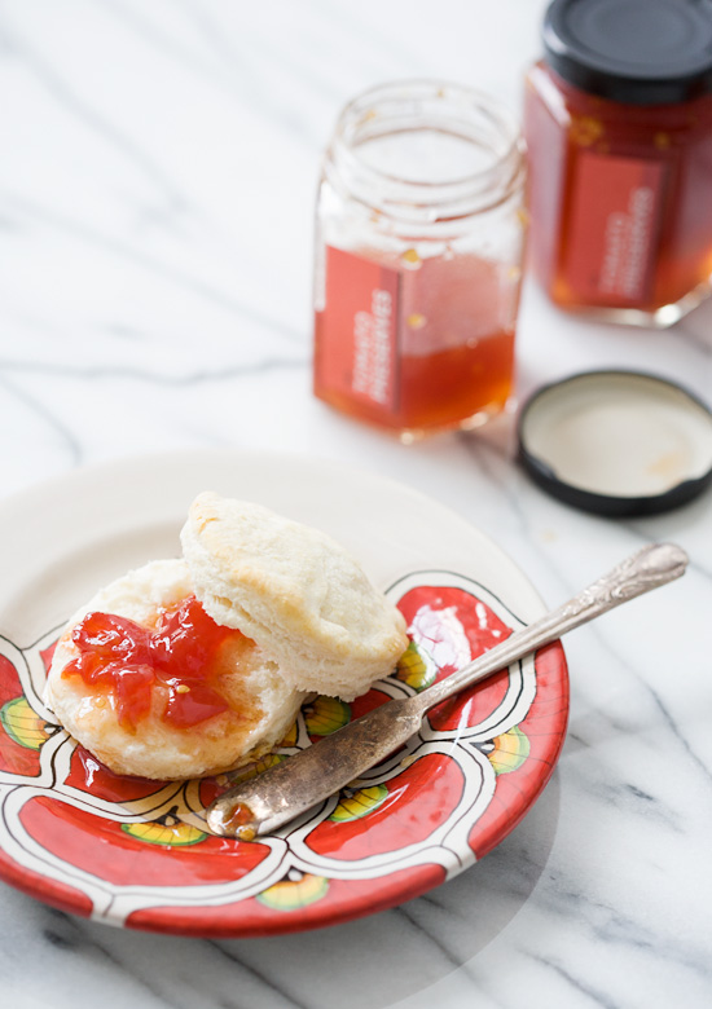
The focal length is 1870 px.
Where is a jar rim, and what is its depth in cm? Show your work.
Pixel: (442, 118)
Edge pixels: (333, 139), (522, 157)
Apparent size = √((522 − 333)² + (157 − 139)²) = 190 px
Real size ≈ 6.2 cm
Distance = focal length × real size / apparent size = 1870 × 6.2 / 190 = 61.0 cm
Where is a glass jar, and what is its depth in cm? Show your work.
Pixel: (418, 259)
Edge pixels: (408, 440), (426, 80)
Apparent size = √((426 − 408)² + (440 − 80)²) = 360 px
Real size ≈ 11.8 cm
Distance = focal length × real size / apparent size = 1870 × 11.8 / 360 = 61.3 cm
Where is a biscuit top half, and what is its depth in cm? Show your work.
Pixel: (293, 595)
Edge pixels: (189, 512), (391, 670)
Apparent size = √((391 − 189)² + (670 − 512)²) = 256 px
Real size ≈ 6.8 cm
Distance = focal length × real size / apparent size = 1870 × 6.8 / 256 = 49.7 cm
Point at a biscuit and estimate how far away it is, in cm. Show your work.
Pixel: (152, 731)
Edge pixels: (56, 648), (281, 739)
Apparent size = √((281 − 56)² + (739 − 648)²) = 243 px
Real size ≈ 6.5 cm
Distance = focal length × real size / apparent size = 1870 × 6.5 / 243 = 50.0 cm
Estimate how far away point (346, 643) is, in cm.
49.4
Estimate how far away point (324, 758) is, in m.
0.501
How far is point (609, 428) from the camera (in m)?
0.640
